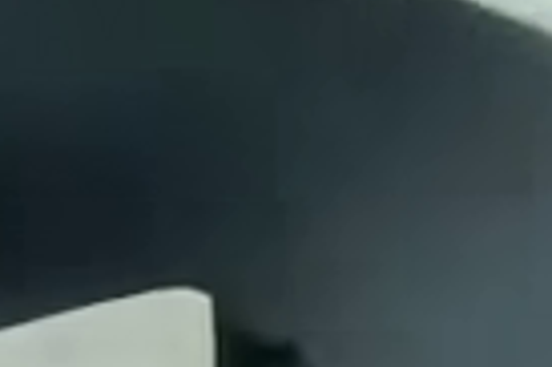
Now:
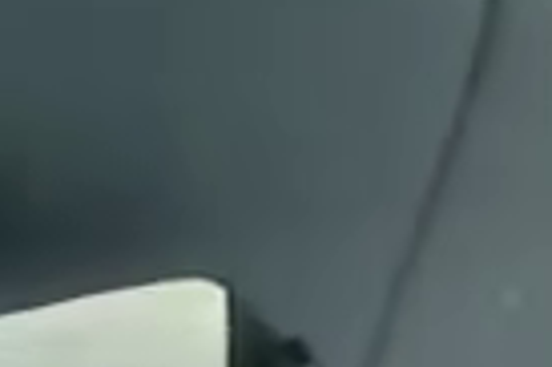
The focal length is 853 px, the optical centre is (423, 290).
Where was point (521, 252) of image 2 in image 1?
out of view
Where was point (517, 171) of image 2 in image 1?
out of view
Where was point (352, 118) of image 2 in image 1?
out of view
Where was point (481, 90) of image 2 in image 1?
out of view
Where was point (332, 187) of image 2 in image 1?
out of view
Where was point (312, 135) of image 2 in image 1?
out of view
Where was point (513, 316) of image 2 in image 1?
out of view
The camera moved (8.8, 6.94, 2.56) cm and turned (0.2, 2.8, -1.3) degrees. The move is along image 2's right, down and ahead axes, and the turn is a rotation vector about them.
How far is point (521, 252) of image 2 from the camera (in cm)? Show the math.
In image 1: out of view, so can't triangulate
Depth ≈ 37.9 cm
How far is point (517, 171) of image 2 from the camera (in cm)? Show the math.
In image 1: out of view, so can't triangulate
Depth ≈ 37.1 cm
